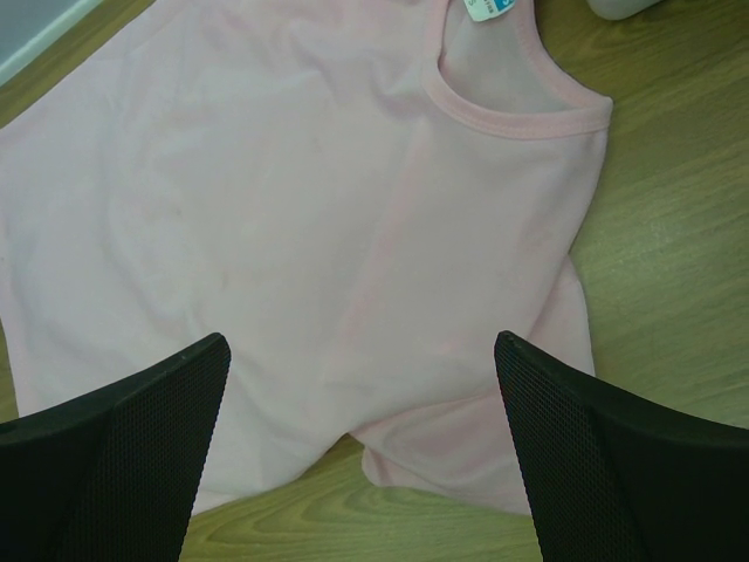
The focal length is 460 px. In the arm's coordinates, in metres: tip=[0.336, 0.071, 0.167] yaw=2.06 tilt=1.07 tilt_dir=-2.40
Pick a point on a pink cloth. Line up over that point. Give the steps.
Pink cloth: pixel (294, 211)
Going straight down, the gripper lands at: (467, 345)
Offset right in the image ≈ -0.126 m
Offset up in the image ≈ 0.101 m
Image right, in the arm's axes = (cos(yaw), sin(yaw)) = (cos(2.06), sin(2.06)) = (-0.470, 0.883)
Image up, in the arm's axes = (-sin(yaw), cos(yaw)) = (-0.883, -0.470)
Move = offset right × image right + offset up × image up = -0.126 × (-0.470, 0.883) + 0.101 × (-0.883, -0.470) = (-0.030, -0.159) m
Goal = tip + move = (0.336, 0.071) + (-0.030, -0.159) = (0.306, -0.088) m
Distance to move = √((-0.030)² + (-0.159)²) = 0.162 m
Lined up to begin with (within 0.02 m)? 0.162 ≥ 0.02, so no
